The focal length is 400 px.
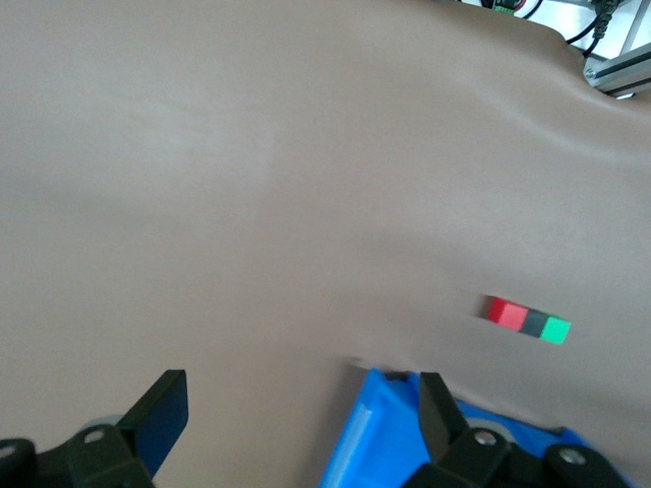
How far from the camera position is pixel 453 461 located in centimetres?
9.4

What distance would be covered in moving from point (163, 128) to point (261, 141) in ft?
0.431

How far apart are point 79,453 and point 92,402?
22.54 inches

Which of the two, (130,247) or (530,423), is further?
(530,423)

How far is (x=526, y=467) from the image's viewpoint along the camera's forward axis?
101 mm

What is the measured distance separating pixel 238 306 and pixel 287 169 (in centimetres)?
20.2

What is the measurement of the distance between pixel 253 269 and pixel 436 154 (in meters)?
0.297

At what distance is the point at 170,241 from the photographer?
0.538 metres

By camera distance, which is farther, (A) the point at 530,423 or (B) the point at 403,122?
(A) the point at 530,423

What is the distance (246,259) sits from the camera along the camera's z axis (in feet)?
1.784

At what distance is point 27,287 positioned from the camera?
54.2 cm

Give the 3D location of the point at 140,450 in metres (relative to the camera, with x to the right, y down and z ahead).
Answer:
(-0.055, 0.060, 0.115)

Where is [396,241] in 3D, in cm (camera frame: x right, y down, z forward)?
(9.4, -1.0, 54.8)

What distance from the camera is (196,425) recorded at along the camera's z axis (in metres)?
0.574

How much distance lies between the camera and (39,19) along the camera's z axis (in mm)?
500

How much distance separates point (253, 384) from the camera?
1.862 ft
